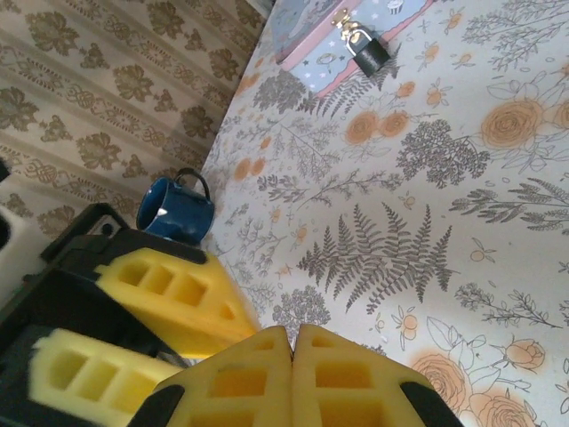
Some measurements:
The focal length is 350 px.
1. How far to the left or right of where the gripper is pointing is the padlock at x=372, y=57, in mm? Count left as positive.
-94
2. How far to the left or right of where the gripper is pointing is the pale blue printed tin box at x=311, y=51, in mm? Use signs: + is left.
-30
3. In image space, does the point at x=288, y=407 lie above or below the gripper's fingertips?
below
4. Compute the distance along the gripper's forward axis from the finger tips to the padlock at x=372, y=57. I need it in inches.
13.5
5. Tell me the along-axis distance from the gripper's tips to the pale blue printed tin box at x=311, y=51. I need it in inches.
14.5
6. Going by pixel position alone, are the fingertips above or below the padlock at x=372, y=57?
below
